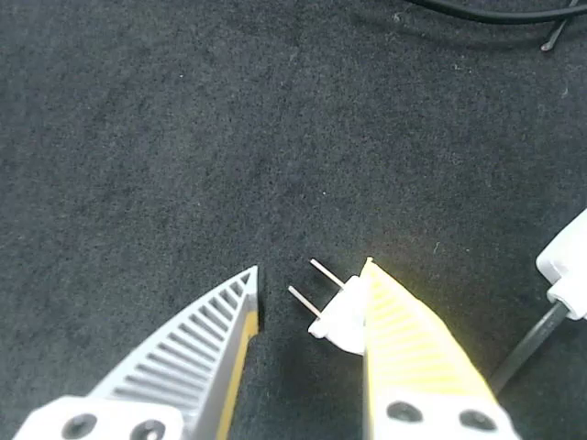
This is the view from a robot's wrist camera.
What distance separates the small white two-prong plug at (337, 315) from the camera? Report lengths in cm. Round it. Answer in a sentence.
The depth of the small white two-prong plug at (337, 315) is 14 cm.
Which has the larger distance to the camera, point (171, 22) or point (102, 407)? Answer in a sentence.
Between point (171, 22) and point (102, 407), the more distant from the lens is point (171, 22).
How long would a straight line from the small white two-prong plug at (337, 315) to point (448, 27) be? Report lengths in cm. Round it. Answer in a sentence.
From the small white two-prong plug at (337, 315) to point (448, 27) it is 13 cm.
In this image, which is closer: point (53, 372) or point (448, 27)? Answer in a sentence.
Looking at point (53, 372) and point (448, 27), what sits nearer the lens is point (53, 372).
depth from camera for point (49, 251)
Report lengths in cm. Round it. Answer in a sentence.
From the viewpoint of this photo, point (49, 251) is 15 cm away.
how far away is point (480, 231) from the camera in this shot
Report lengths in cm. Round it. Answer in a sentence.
Relative to the camera, point (480, 231) sits at a depth of 15 cm.
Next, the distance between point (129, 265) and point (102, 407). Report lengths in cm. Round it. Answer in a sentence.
A straight line from point (129, 265) to point (102, 407) would be 8 cm long.
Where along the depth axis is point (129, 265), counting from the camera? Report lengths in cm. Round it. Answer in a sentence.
From where the picture was taken, point (129, 265) is about 15 cm away.
